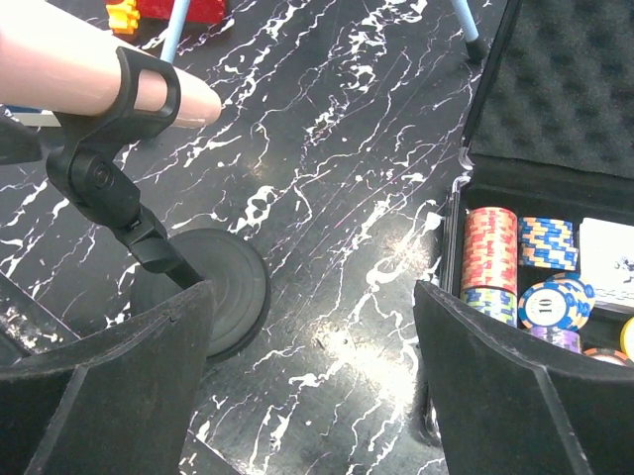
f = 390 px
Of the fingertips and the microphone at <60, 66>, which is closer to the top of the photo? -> The microphone at <60, 66>.
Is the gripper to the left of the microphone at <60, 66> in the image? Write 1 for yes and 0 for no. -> 0
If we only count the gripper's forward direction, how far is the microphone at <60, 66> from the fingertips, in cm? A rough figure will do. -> 5 cm.
